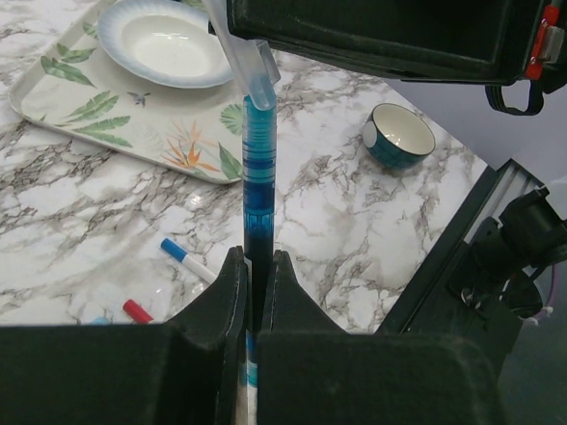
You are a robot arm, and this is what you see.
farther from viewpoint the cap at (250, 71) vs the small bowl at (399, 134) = small bowl
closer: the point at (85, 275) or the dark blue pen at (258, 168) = dark blue pen at (258, 168)
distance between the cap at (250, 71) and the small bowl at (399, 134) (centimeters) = 58.0
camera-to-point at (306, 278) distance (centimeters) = 45.5
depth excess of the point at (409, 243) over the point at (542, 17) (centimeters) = 44.5
